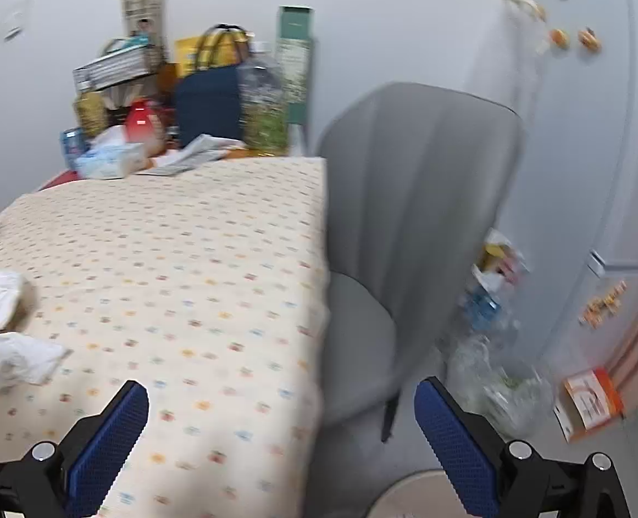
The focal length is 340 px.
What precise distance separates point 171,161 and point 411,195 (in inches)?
19.13

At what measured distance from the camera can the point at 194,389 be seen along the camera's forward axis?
205 mm

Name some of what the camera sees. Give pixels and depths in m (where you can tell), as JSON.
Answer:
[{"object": "grey chair", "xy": [400, 238], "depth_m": 0.673}, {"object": "fridge", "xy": [610, 127]}]

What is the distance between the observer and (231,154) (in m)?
0.668

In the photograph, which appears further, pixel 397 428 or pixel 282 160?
pixel 397 428

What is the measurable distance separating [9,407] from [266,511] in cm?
22.0

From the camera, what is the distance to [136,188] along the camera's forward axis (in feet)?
1.695

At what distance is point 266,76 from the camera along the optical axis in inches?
21.47

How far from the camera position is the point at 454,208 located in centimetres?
49.9

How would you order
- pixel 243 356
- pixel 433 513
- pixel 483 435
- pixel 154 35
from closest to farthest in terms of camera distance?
pixel 483 435
pixel 243 356
pixel 433 513
pixel 154 35

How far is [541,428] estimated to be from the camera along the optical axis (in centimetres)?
85.8

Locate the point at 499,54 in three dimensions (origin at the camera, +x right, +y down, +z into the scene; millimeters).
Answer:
(600, -664, 826)

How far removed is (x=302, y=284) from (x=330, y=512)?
0.738 m

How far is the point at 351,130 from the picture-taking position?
71.5 cm

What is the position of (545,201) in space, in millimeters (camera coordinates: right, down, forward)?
(703, -189, 862)

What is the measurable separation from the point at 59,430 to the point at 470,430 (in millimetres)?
246

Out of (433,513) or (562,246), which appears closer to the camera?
(433,513)

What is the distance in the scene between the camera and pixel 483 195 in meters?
0.420
